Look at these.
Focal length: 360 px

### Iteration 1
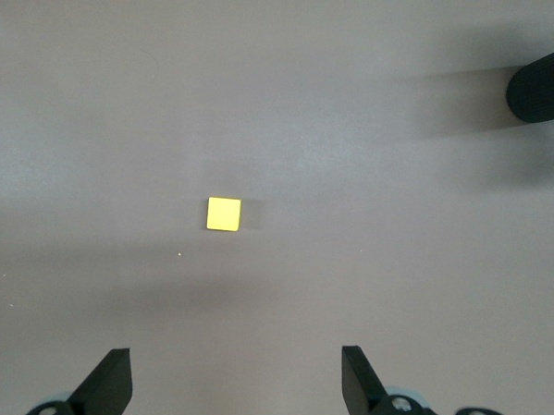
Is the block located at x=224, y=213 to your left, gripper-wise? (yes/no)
Yes

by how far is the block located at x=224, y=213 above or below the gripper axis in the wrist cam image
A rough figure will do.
3cm up


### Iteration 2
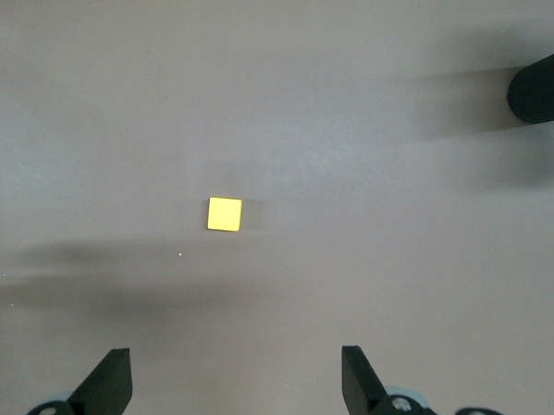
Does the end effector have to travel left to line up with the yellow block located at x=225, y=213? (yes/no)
Yes


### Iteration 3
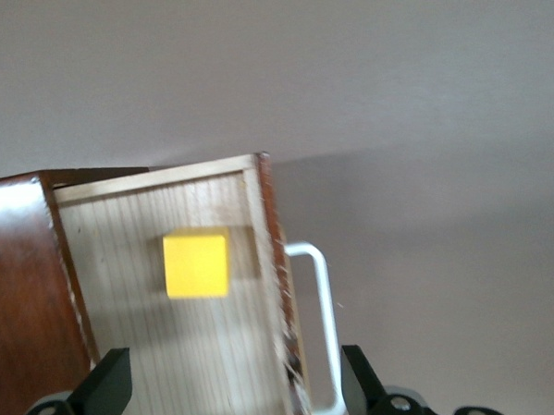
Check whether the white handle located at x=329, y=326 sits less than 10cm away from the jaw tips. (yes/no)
No

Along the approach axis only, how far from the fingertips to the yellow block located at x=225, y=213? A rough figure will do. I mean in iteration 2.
39cm

